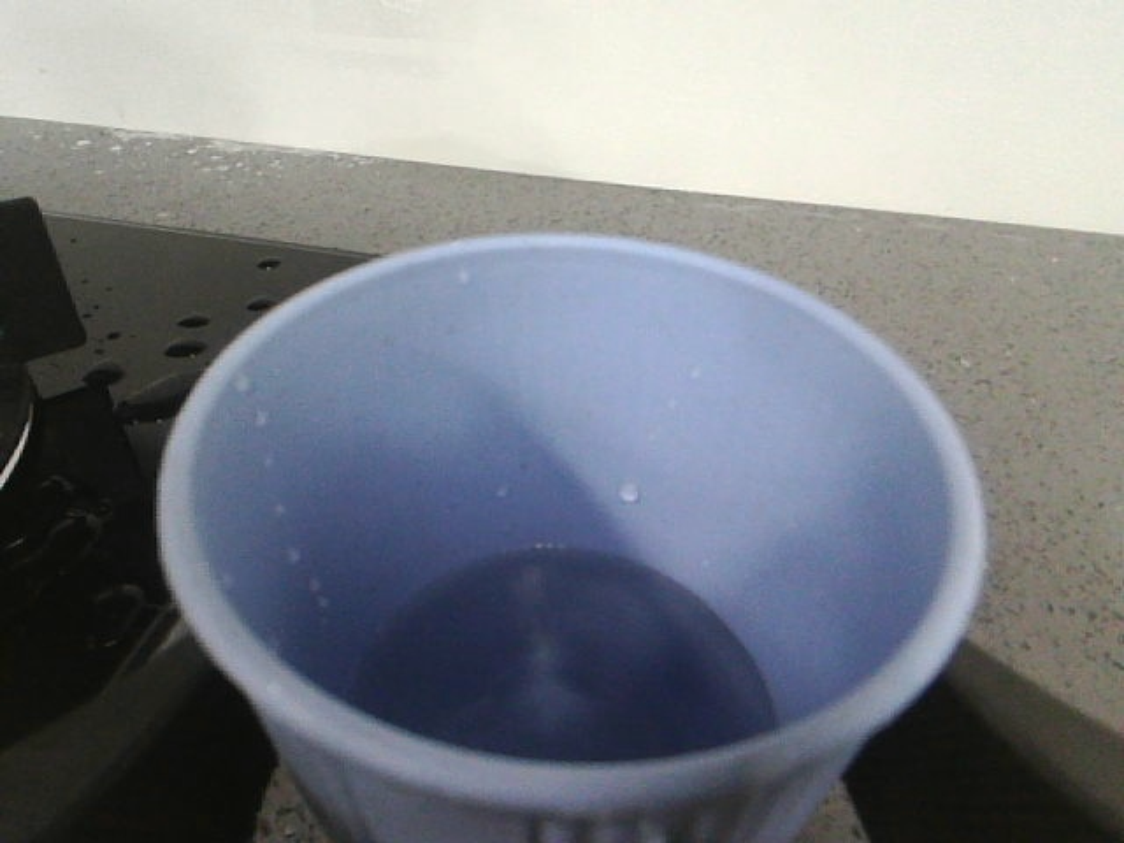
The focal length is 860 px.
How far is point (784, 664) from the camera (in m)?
0.114
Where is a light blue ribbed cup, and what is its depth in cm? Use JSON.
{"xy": [450, 404], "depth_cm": 11.9}
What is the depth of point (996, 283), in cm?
33.8
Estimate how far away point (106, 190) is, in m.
0.387
